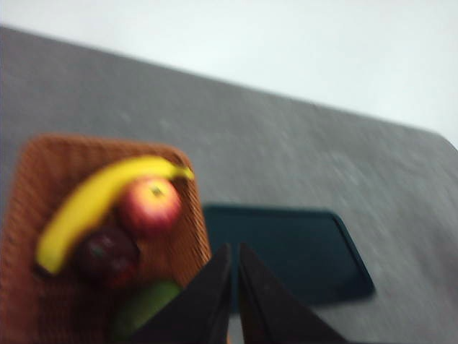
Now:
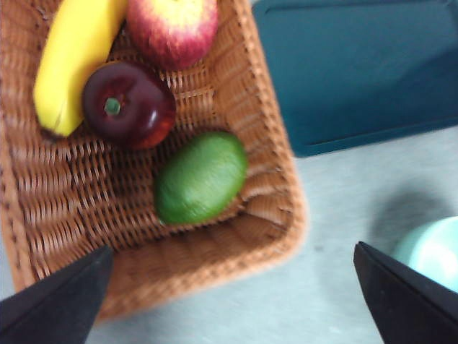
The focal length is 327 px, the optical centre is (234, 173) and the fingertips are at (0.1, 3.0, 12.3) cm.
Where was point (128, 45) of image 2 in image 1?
[114, 223]
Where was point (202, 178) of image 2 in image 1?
[151, 311]
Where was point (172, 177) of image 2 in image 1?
[127, 309]
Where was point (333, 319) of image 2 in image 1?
out of view
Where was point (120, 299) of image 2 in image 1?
out of view
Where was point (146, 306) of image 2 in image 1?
out of view
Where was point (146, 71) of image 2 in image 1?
[127, 233]
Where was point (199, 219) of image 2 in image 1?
out of view
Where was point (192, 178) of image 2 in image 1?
[142, 310]
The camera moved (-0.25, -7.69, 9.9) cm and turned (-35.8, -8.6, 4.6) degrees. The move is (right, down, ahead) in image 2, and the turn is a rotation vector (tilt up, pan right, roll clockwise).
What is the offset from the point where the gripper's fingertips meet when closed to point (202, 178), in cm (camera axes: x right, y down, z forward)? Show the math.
Match in image 1: (151, 311)
Lens distortion: small
With the camera's turn undone = (151, 311) rotated by (35.8, 8.6, -4.6) degrees = (209, 101)
Disparity in y = 101 - 178 = -77 px
Pixels from centre = 101 - 173 = -72 px
Depth = (focal length * move down - pixels from centre * move ahead) / disparity = (327 * (-7.69) - (-72) * 9.9) / (-77) = (-2514.63 - (-712.8)) / (-77) = -1801.83 / (-77) = 23.4 cm
Right of the camera = (x - centre x) * depth / focal length = (202 - 234) * 23.4 / 327 = -2.3 cm
Down from the camera = (y - centre y) * depth / focal length = (178 - 173) * 23.4 / 327 = 0.4 cm
Offset = (right, down, depth) - fingertips = (-2.3, 0.4, 23.4) - (0.1, 3.0, 12.3) = (-2.4, -2.6, 11.1) cm
Between the fingers? no
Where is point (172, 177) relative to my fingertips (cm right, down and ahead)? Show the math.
Match in image 1: (127, 309)
Lens distortion: small
With the camera's turn undone = (127, 309) rotated by (35.8, 8.6, -4.6) degrees = (187, 101)
Disparity in y = 101 - 177 = -76 px
Pixels from centre = 101 - 173 = -72 px
Depth = (focal length * move down - pixels from centre * move ahead) / disparity = (327 * (-7.69) - (-72) * 9.9) / (-76) = (-2514.63 - (-712.8)) / (-76) = -1801.83 / (-76) = 23.7 cm
Right of the camera = (x - centre x) * depth / focal length = (172 - 234) * 23.7 / 327 = -4.5 cm
Down from the camera = (y - centre y) * depth / focal length = (177 - 173) * 23.7 / 327 = 0.3 cm
Offset = (right, down, depth) - fingertips = (-4.5, 0.3, 23.7) - (0.1, 3.0, 12.3) = (-4.6, -2.7, 11.4) cm
Between the fingers? no
